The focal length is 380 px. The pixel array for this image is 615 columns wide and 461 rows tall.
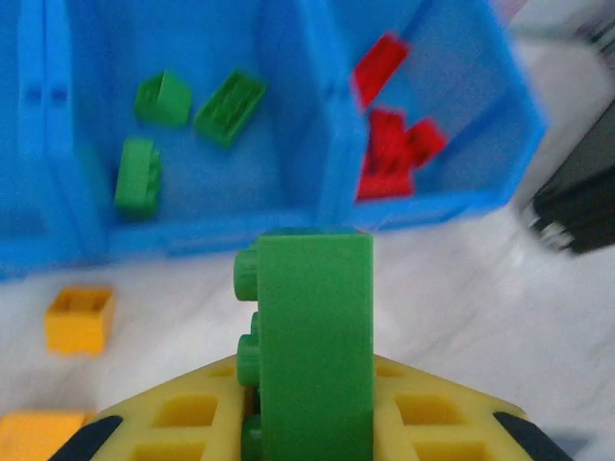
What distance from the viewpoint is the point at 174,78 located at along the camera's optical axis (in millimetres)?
297

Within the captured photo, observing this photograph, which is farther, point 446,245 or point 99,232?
point 446,245

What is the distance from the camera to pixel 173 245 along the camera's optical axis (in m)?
0.23

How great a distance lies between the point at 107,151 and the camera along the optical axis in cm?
25.4

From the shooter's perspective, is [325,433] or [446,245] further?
[446,245]

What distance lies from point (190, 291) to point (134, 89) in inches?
6.83

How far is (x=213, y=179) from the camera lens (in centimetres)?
30.1

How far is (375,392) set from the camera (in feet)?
0.23

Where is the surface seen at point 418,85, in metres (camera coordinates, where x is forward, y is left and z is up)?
(0.377, -0.117, 0.146)

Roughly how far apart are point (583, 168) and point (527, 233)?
7.6 centimetres

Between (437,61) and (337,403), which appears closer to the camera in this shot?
(337,403)

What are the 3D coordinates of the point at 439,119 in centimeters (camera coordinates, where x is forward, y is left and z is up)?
(35.3, -12.9, 10.6)

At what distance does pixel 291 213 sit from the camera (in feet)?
0.83

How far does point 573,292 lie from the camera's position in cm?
36.0

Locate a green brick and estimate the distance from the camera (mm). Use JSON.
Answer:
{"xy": [312, 327], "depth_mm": 65}

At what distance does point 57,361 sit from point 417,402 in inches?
9.88

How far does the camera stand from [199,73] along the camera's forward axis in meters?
0.33

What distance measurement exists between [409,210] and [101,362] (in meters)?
0.23
